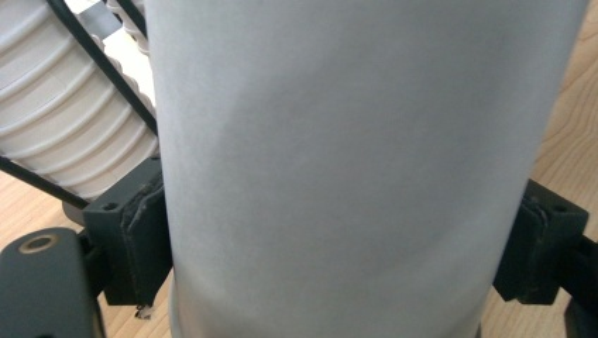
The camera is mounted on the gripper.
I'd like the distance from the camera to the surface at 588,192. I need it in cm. 14.2
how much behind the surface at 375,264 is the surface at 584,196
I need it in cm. 8.8
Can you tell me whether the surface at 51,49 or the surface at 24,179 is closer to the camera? surface at 51,49
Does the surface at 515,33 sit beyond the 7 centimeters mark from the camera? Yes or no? No.
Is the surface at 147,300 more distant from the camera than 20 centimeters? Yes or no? No.
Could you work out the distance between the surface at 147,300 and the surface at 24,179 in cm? 15.0
